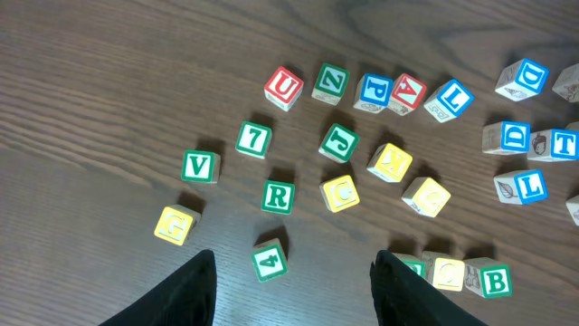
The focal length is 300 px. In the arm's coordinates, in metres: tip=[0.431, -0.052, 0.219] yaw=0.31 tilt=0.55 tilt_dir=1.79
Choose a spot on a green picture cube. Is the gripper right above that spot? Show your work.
Green picture cube: at (276, 200)
Spot straight below the gripper: (278, 214)
Gap right in the image ≈ -0.004 m
Gap up in the image ≈ 0.015 m
Image right, in the arm's axes = (cos(yaw), sin(yaw)) = (cos(0.31), sin(0.31)) = (0.952, 0.305)
Image up, in the arm's axes = (-sin(yaw), cos(yaw)) = (-0.305, 0.952)
Move = gap right × image right + gap up × image up = -0.004 × (0.952, 0.305) + 0.015 × (-0.305, 0.952) = (-0.008, 0.013) m
Target = tip + move = (0.431, -0.052) + (-0.008, 0.013) = (0.423, -0.039) m
Length of the move = √((-0.008)² + 0.013²) = 0.015 m
Lined up (within 0.02 m)? 0.015 < 0.02, so yes
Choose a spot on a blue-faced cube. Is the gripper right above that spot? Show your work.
Blue-faced cube: at (523, 76)
Spot straight below the gripper: (278, 214)
Gap right in the image ≈ 0.254 m
Gap up in the image ≈ 0.145 m
Image right, in the arm's axes = (cos(yaw), sin(yaw)) = (cos(0.31), sin(0.31)) = (0.952, 0.305)
Image up, in the arm's axes = (-sin(yaw), cos(yaw)) = (-0.305, 0.952)
Move = gap right × image right + gap up × image up = 0.254 × (0.952, 0.305) + 0.145 × (-0.305, 0.952) = (0.198, 0.216) m
Target = tip + move = (0.431, -0.052) + (0.198, 0.216) = (0.629, 0.164) m
Length of the move = √(0.198² + 0.216²) = 0.293 m
Lined up (within 0.02 m)? 0.293 ≥ 0.02, so no
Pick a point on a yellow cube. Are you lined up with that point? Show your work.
Yellow cube: at (338, 188)
Spot straight below the gripper: (278, 214)
Gap right in the image ≈ 0.058 m
Gap up in the image ≈ 0.028 m
Image right, in the arm's axes = (cos(yaw), sin(yaw)) = (cos(0.31), sin(0.31)) = (0.952, 0.305)
Image up, in the arm's axes = (-sin(yaw), cos(yaw)) = (-0.305, 0.952)
Move = gap right × image right + gap up × image up = 0.058 × (0.952, 0.305) + 0.028 × (-0.305, 0.952) = (0.047, 0.044) m
Target = tip + move = (0.431, -0.052) + (0.047, 0.044) = (0.478, -0.008) m
Length of the move = √(0.047² + 0.044²) = 0.064 m
Lined up (within 0.02 m)? 0.064 ≥ 0.02, so no
